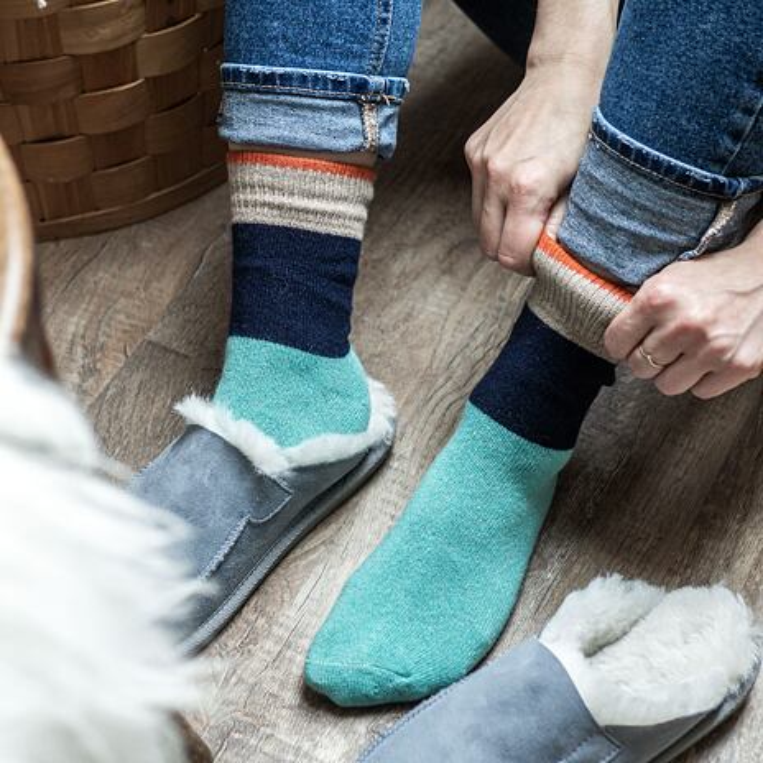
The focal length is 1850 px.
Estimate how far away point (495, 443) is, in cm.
132.6
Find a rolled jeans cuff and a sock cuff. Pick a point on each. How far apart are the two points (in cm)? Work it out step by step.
Rolled jeans cuff: at (311, 109), depth ~ 126.8 cm
Sock cuff: at (300, 193), depth ~ 128.4 cm
Difference across the image ~ 5.7 cm
Depth difference = 128.4 - 126.8 = 1.6 cm
Total distance = sqrt(difference across the image**2 + depth difference**2) = sqrt(5.7**2 + 1.6**2) = 5.9 cm
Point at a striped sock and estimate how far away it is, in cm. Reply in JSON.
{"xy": [474, 507], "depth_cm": 132.8}
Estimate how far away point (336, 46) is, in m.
1.26
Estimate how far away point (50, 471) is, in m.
0.87
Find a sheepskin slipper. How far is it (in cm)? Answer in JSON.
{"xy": [254, 497], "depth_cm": 129.9}
